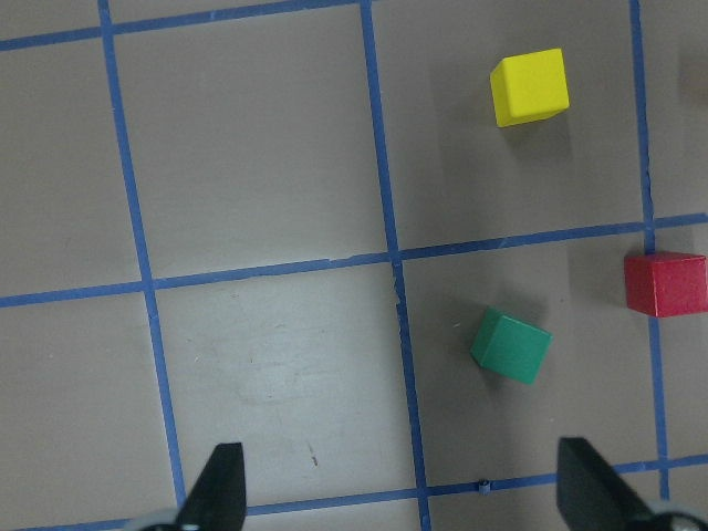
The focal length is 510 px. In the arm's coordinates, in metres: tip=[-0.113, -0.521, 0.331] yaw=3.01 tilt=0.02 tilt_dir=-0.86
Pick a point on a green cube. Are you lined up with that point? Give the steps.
Green cube: at (510, 347)
Spot straight below the gripper: (376, 295)
Gap right in the picture: about 0.118 m
Gap up in the picture: about -0.042 m
Picture right, in the arm's axes = (cos(yaw), sin(yaw)) = (cos(3.01), sin(3.01)) = (-0.991, 0.131)
Picture up, in the arm's axes = (-sin(yaw), cos(yaw)) = (-0.131, -0.991)
Move = gap right * picture right + gap up * picture up = 0.118 * (-0.991, 0.131) + (-0.042) * (-0.131, -0.991) = (-0.111, 0.057) m
New position = tip + move = (-0.113, -0.521) + (-0.111, 0.057) = (-0.224, -0.464) m
Distance to move = sqrt((-0.111)^2 + 0.057^2) = 0.125 m
Lined up (within 0.02 m)? 0.125 >= 0.02, so no
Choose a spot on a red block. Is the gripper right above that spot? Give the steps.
Red block: at (665, 282)
Spot straight below the gripper: (376, 295)
Gap right in the picture: about 0.250 m
Gap up in the picture: about 0.015 m
Picture right, in the arm's axes = (cos(yaw), sin(yaw)) = (cos(3.01), sin(3.01)) = (-0.991, 0.131)
Picture up, in the arm's axes = (-sin(yaw), cos(yaw)) = (-0.131, -0.991)
Move = gap right * picture right + gap up * picture up = 0.250 * (-0.991, 0.131) + 0.015 * (-0.131, -0.991) = (-0.250, 0.018) m
New position = tip + move = (-0.113, -0.521) + (-0.250, 0.018) = (-0.363, -0.503) m
Distance to move = sqrt((-0.250)^2 + 0.018^2) = 0.251 m
Lined up (within 0.02 m)? 0.251 >= 0.02, so no
